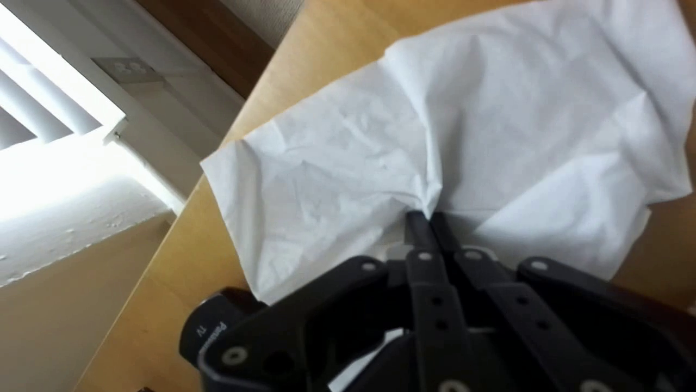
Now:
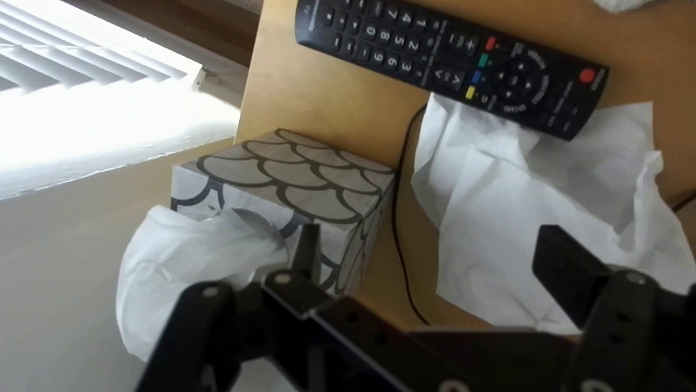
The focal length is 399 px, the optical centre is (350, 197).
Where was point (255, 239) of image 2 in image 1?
out of view
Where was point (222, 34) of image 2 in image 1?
[187, 18]
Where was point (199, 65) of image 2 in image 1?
[121, 114]
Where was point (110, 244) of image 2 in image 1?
out of view
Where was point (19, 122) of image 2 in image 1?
out of view
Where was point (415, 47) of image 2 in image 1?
out of view
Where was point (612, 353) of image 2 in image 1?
on the gripper
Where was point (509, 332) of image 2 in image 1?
on the gripper
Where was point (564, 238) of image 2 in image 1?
on the gripper
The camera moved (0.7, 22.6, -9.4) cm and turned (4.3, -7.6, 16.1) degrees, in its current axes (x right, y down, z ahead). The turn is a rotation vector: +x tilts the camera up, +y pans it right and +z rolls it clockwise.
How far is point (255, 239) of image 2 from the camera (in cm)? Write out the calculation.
Same point in image 1: out of view, so can't triangulate
Depth by eye ≈ 21.5 cm
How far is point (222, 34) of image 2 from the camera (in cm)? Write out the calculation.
Same point in image 1: (187, 18)
Lens distortion: small
Corrected for the turn = (187, 18) rotated by (-4.3, 7.6, -16.1) degrees = (213, 101)
Shift in y = 101 - 34 = 67 px
Pixels from centre = 101 - 197 = -96 px
Depth = (focal length * move down - pixels from centre * move ahead) / shift = (399 * 22.6 - (-96) * (-9.4)) / 67 = (9017.4 - 902.4) / 67 = 8115 / 67 = 121.1 cm
